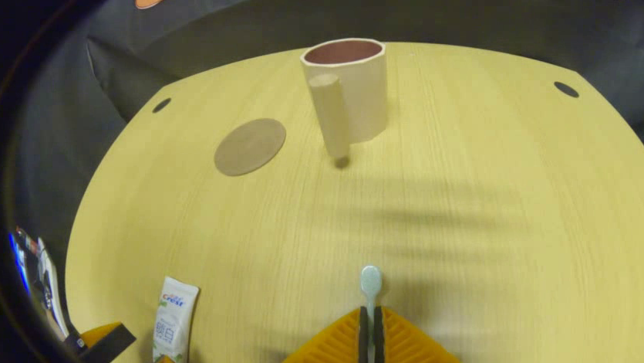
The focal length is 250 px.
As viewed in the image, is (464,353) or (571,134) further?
(571,134)

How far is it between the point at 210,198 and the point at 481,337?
0.281m

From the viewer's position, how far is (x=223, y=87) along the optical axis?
0.438 m

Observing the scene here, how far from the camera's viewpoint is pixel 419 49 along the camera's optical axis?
0.408m

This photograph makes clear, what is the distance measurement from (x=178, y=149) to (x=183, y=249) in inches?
7.30

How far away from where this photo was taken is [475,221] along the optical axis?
0.173 meters

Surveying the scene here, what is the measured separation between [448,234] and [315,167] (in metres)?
0.138

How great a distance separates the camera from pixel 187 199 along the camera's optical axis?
10.26 inches

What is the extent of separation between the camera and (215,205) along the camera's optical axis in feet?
0.800

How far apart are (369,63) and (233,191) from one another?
18.4cm

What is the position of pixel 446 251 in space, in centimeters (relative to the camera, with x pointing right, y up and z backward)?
(9.1, -5.6, -16.4)

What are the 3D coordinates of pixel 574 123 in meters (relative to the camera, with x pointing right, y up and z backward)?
(0.350, 0.123, -0.223)

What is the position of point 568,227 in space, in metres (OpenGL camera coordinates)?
(0.217, -0.035, -0.143)

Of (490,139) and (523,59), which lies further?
(523,59)

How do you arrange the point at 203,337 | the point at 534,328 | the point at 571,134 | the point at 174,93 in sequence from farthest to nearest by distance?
the point at 174,93
the point at 571,134
the point at 203,337
the point at 534,328

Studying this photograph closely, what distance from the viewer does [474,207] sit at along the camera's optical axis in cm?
18.2

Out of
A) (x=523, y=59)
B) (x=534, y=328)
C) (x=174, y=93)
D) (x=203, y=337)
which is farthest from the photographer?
(x=174, y=93)

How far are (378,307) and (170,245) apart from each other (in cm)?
21.8

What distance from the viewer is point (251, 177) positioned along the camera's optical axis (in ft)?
0.844

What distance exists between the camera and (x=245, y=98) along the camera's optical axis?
14.89 inches

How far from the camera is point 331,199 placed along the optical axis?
0.713ft

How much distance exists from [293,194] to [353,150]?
3.00 inches

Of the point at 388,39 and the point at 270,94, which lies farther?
the point at 388,39
